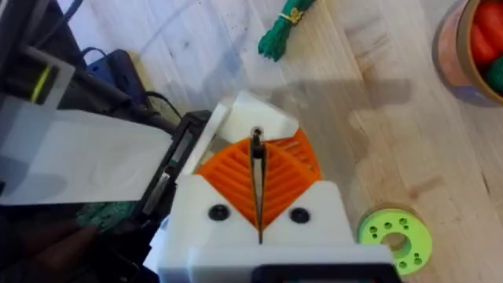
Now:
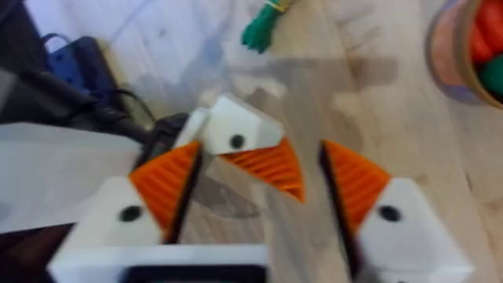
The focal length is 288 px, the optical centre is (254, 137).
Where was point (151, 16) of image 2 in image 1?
[177, 30]
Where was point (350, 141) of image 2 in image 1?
[363, 144]
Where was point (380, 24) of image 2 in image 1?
[388, 32]
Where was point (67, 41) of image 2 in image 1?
[103, 54]
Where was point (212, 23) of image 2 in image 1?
[231, 35]
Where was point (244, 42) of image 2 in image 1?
[260, 51]
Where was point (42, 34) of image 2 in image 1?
[80, 48]
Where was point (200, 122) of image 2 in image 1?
[223, 114]
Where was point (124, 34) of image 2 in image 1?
[152, 47]
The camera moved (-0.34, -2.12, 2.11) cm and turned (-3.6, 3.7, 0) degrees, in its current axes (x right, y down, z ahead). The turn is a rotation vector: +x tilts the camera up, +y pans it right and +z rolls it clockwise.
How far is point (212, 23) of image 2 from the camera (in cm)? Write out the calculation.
Match in image 1: (231, 35)
Lens distortion: small
Corrected for the turn = (231, 35) rotated by (3.6, -3.7, 0) degrees = (211, 13)
Disparity in y = 13 − 23 = -10 px
Pixels from centre = 13 − 137 = -124 px
Depth = (focal length × move down − pixels from centre × move ahead) / disparity = (288 × (-2.12) − (-124) × 2.11) / (-10) = (-610.56 − (-261.64)) / (-10) = -348.92 / (-10) = 34.9 cm
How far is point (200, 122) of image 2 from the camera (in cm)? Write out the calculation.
Match in image 1: (223, 114)
Lens distortion: small
Corrected for the turn = (223, 114) rotated by (3.6, -3.7, 0) degrees = (204, 95)
Disparity in y = 95 − 122 = -27 px
Pixels from centre = 95 − 137 = -42 px
Depth = (focal length × move down − pixels from centre × move ahead) / disparity = (288 × (-2.12) − (-42) × 2.11) / (-27) = (-610.56 − (-88.62)) / (-27) = -521.94 / (-27) = 19.3 cm
